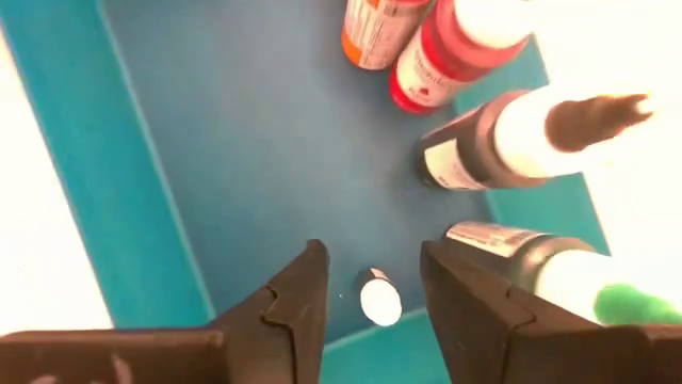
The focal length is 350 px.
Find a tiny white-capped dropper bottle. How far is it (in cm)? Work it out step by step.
Pixel: (379, 297)
Opposite edges: (360, 302), (398, 291)
Size in pixels = sqrt((398 - 360)^2 + (302 - 291)^2) = 40 px
Actual size ≈ 1.8 cm
Depth = focal length * actual size / size in pixels = 350 * 1.8 / 40 = 15.8 cm
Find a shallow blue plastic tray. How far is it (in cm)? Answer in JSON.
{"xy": [64, 160], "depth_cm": 12.1}
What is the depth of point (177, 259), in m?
0.175
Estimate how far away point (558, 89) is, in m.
0.100
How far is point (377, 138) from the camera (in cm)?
19.5
